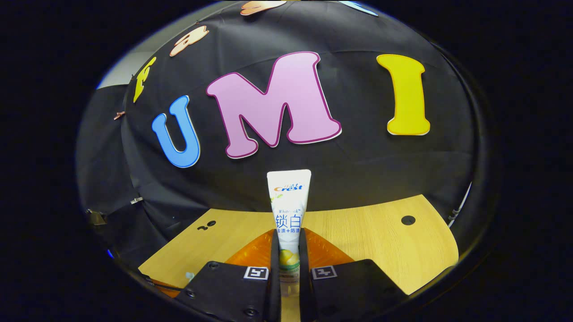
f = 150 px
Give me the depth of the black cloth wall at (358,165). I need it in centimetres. 40.2 centimetres
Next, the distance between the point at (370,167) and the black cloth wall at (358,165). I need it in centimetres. 4.4 centimetres
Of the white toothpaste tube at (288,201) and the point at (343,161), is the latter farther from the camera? yes
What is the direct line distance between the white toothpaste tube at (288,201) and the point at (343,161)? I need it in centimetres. 31.7 centimetres
